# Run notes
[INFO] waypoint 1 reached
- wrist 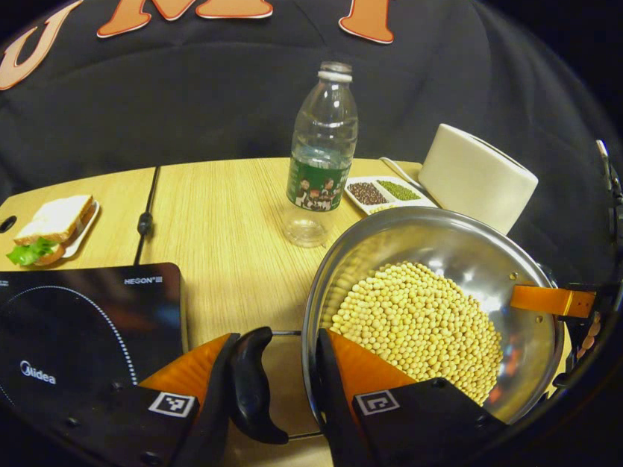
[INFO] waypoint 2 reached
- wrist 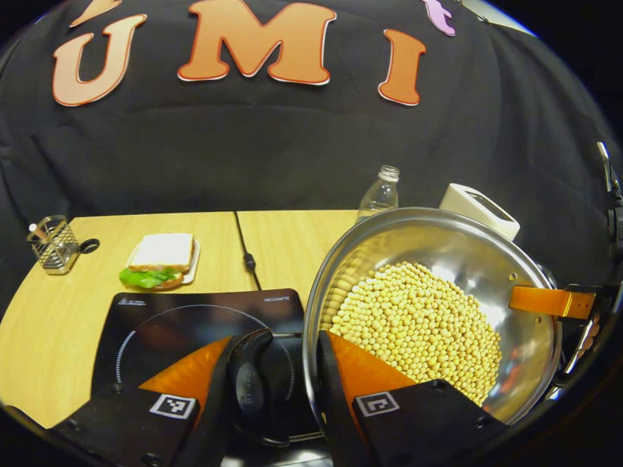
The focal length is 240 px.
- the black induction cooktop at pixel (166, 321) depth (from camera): 24.1 centimetres.
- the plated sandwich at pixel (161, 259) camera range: 33.5 centimetres.
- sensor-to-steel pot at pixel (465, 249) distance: 23.8 centimetres.
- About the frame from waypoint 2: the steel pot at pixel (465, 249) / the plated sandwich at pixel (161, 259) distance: 44.0 centimetres.
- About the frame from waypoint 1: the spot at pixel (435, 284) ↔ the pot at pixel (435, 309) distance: 3.7 centimetres.
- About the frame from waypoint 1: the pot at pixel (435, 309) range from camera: 20.9 centimetres.
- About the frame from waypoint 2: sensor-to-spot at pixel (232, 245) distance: 47.5 centimetres.
